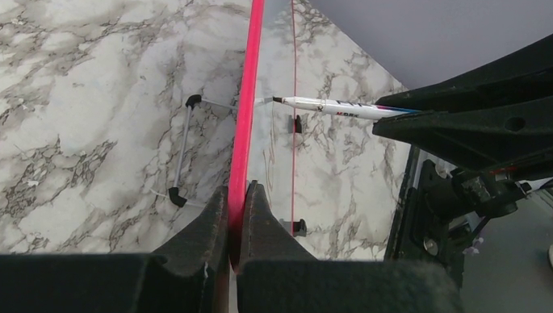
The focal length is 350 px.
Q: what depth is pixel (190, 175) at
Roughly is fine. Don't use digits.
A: Forty-one centimetres
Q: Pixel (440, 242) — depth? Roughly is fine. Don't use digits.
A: Fifty-eight centimetres
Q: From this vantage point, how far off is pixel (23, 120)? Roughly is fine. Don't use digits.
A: Thirty-four centimetres
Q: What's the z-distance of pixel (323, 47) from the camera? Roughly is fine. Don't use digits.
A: Seventy centimetres
